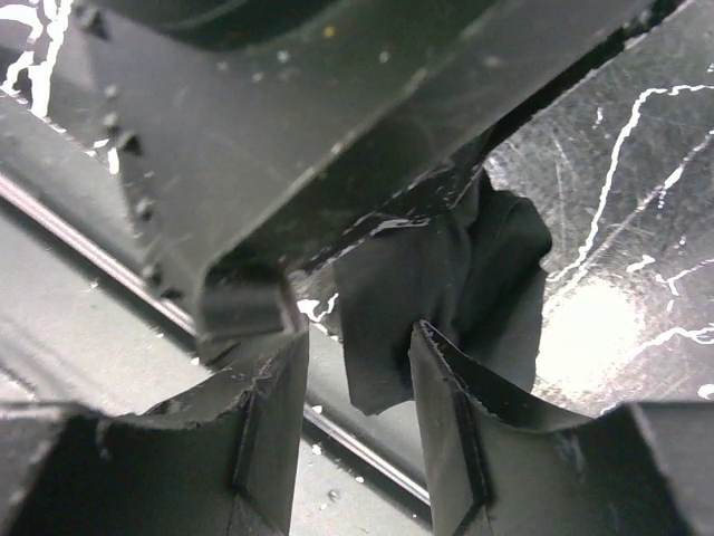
Tell me the distance from the viewpoint to point (63, 327).
181 millimeters.
80 millimeters: is point (630, 288) farther than that from the camera?
Yes.
depth from camera for point (84, 506)
35 millimeters.
Which is farther from the spot the photo was taken from, point (59, 29) or point (475, 31)?
Point (59, 29).
Could you estimate how far point (76, 267) is from the camera?
176 millimeters.
